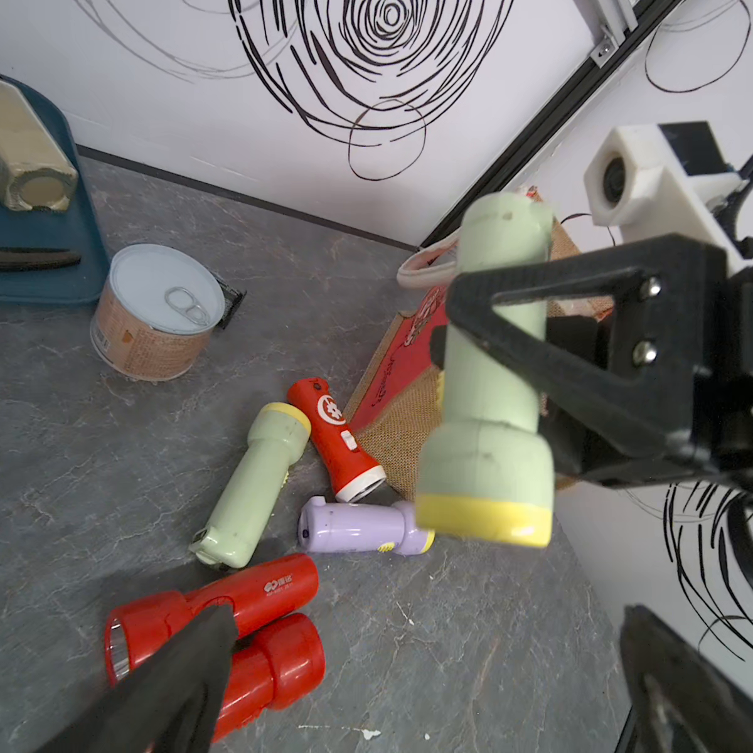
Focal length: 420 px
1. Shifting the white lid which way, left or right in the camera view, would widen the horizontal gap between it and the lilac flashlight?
left
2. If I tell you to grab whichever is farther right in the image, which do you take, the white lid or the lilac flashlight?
the lilac flashlight
